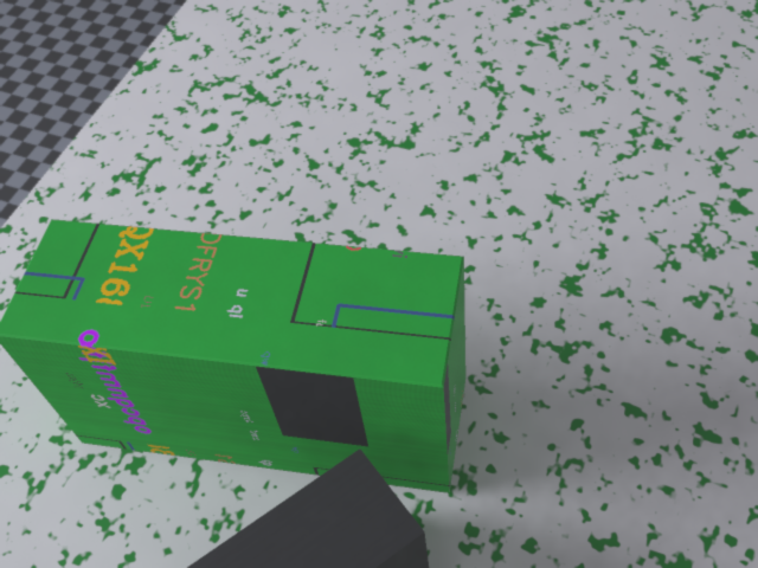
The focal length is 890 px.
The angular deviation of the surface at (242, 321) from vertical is 90 deg.
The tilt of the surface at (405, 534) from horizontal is 0 deg.
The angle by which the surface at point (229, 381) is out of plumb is 0 deg.
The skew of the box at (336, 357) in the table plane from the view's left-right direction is 10 deg.
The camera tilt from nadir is 36 deg.
